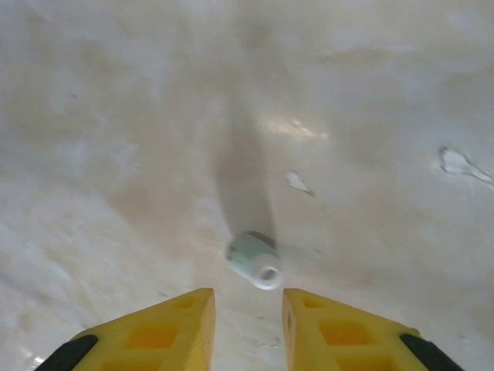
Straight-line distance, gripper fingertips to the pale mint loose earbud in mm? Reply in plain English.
Distance is 24 mm.
